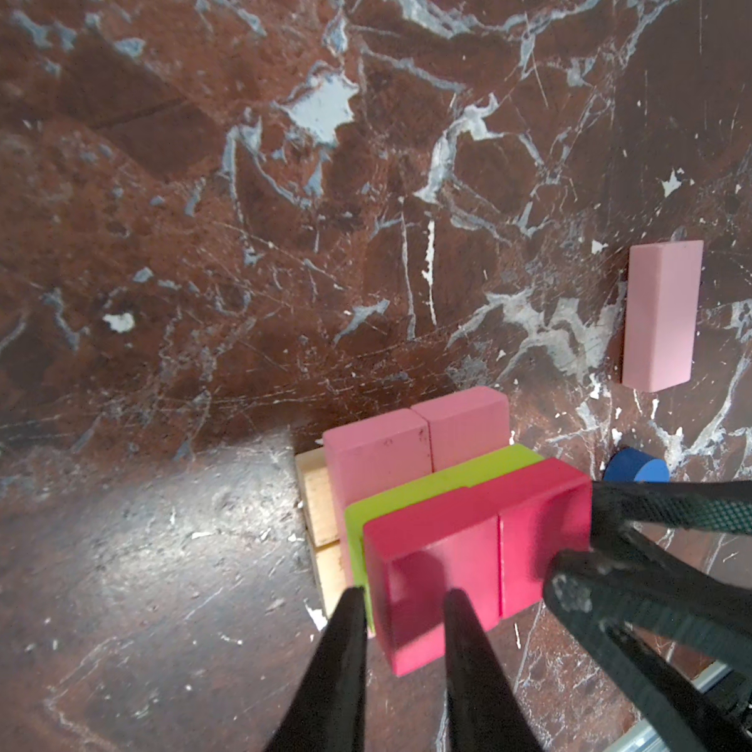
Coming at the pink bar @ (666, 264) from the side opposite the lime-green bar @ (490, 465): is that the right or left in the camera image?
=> right
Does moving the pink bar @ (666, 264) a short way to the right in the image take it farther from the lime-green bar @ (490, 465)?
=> yes
